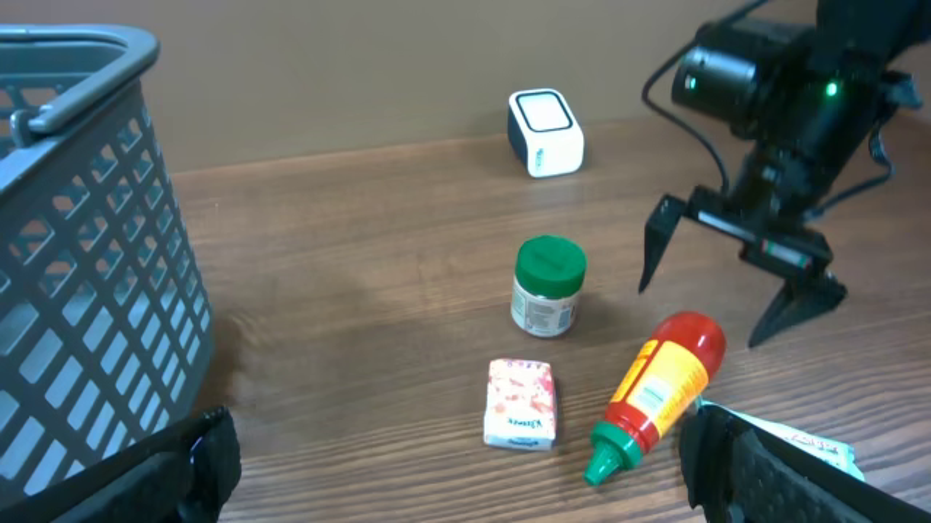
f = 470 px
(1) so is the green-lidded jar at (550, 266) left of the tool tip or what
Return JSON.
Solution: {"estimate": false}
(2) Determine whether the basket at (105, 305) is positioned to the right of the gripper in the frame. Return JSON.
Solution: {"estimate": false}
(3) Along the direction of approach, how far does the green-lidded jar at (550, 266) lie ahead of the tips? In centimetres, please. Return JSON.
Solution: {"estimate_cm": 32.2}
